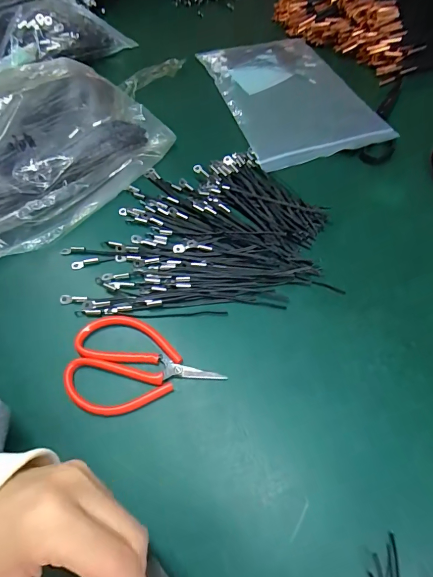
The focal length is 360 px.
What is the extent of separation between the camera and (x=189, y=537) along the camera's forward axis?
0.224 meters

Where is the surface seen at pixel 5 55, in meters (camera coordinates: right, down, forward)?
(-0.243, -0.268, 0.411)

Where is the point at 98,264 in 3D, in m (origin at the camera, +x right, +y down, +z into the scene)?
(-0.106, -0.022, 0.321)

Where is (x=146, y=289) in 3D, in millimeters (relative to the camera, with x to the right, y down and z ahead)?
(-60, 1, 306)

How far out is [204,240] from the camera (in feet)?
1.073

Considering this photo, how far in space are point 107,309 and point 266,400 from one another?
0.147 metres

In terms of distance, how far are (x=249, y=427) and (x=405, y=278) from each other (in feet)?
0.627

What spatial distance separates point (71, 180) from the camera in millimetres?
338

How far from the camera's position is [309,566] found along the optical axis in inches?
8.42

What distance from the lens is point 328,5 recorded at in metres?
0.474

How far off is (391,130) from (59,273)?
37.2 cm

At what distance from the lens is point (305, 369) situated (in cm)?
27.6

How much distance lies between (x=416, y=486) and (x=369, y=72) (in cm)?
47.7

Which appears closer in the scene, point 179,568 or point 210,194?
point 179,568

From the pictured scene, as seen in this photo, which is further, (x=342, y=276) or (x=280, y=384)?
(x=342, y=276)

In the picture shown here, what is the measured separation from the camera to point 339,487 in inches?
9.17

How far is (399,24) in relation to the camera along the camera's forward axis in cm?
43.4

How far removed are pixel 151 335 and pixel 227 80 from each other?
1.124 ft

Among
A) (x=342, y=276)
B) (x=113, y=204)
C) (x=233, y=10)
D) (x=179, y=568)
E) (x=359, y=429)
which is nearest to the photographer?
(x=179, y=568)

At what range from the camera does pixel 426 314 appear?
0.969 ft

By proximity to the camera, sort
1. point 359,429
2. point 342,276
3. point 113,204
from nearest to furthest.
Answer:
point 359,429 < point 342,276 < point 113,204

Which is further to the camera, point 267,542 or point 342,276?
point 342,276

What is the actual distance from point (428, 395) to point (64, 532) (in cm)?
24.9
